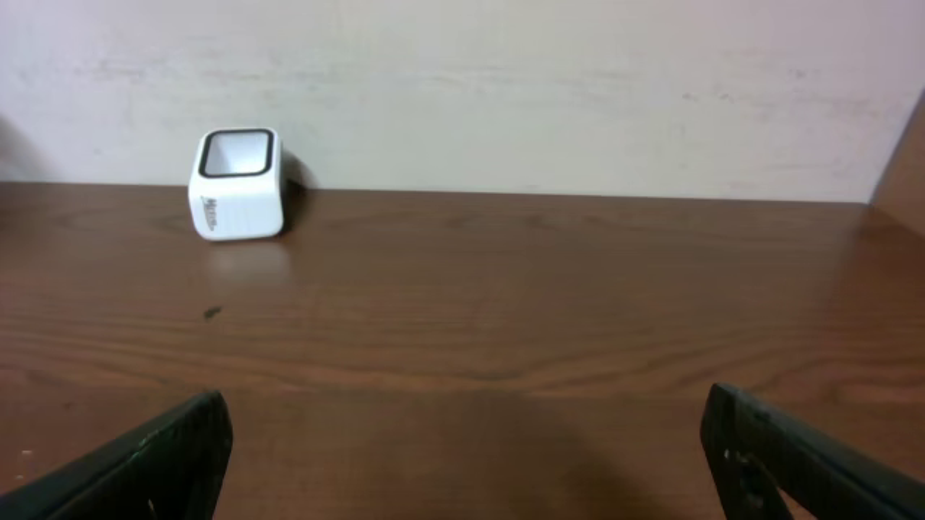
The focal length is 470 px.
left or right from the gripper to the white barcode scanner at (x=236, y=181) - Left
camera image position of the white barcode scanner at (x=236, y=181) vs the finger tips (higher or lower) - Higher
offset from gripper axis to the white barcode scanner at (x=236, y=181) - Left: 22.5cm; down: 5.3cm
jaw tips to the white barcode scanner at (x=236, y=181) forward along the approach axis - 38.4cm
